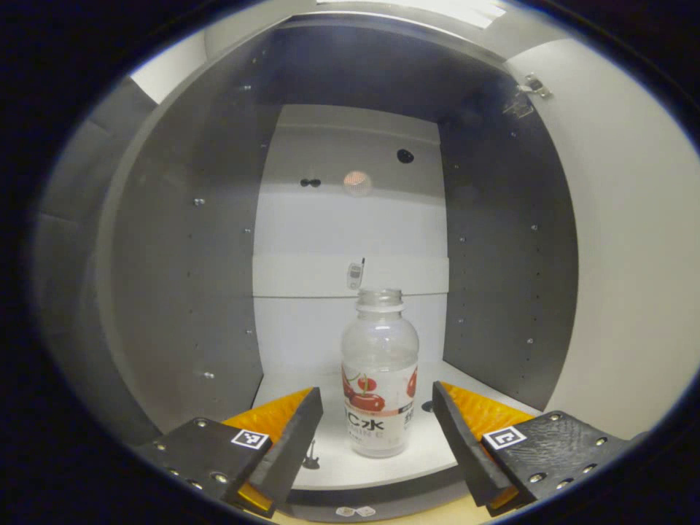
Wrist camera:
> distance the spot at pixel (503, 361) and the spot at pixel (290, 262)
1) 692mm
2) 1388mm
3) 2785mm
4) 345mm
4
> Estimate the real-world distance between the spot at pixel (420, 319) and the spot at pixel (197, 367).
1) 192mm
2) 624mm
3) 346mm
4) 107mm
3
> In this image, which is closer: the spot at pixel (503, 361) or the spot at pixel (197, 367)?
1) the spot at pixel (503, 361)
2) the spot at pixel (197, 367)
2
